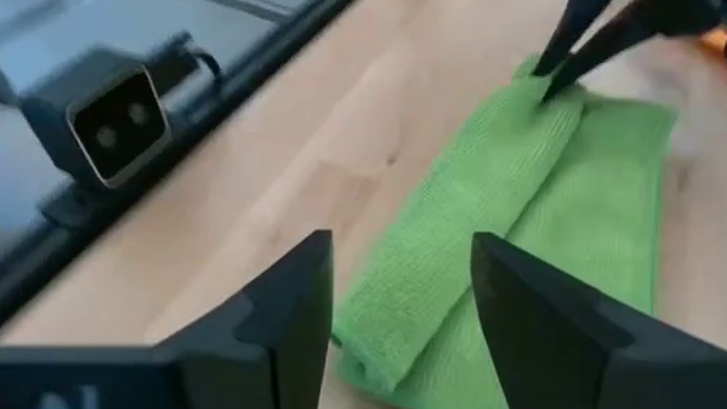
Sighting down the gripper, is the green towel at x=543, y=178 within 1 inch of that line?
No
After a 2 inches push forward along its pointing axis, is the end effector still shy of the green towel?
Yes
